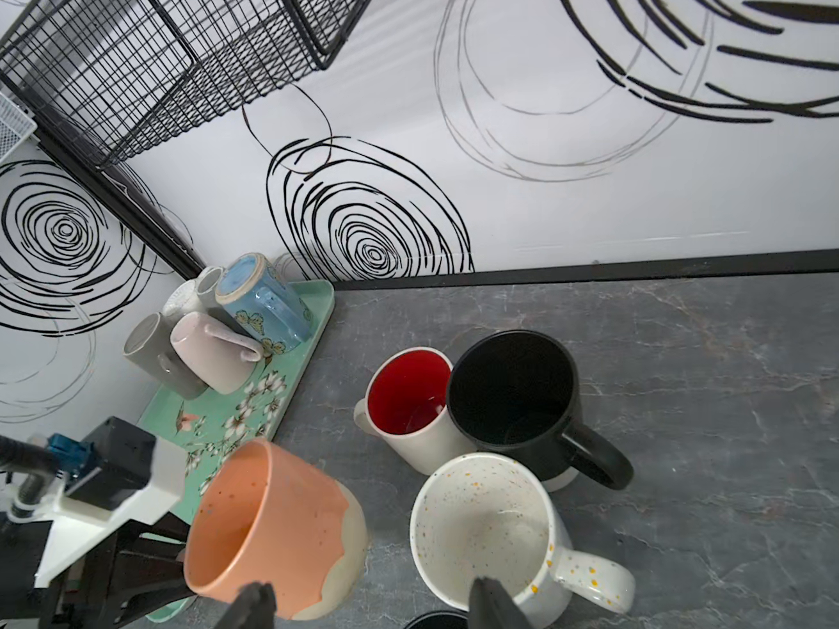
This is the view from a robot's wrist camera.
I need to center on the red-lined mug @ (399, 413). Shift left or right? Right.
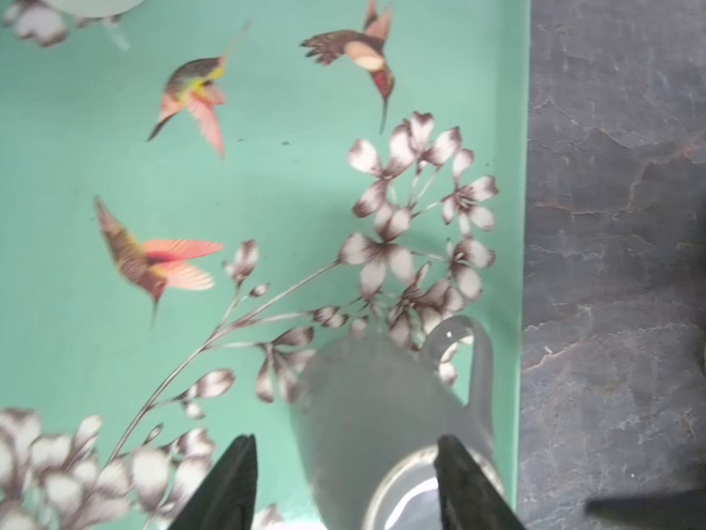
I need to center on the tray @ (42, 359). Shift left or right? Left.
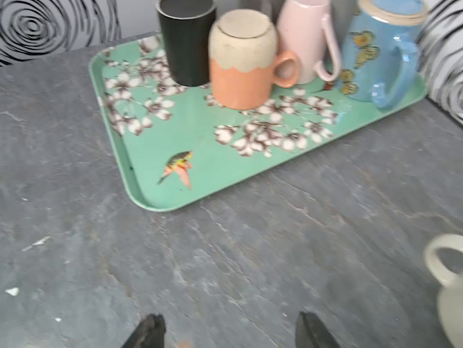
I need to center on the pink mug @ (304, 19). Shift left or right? Right.
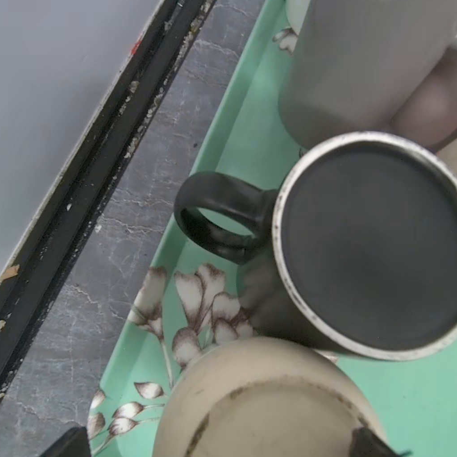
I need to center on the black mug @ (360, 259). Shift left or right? Right.
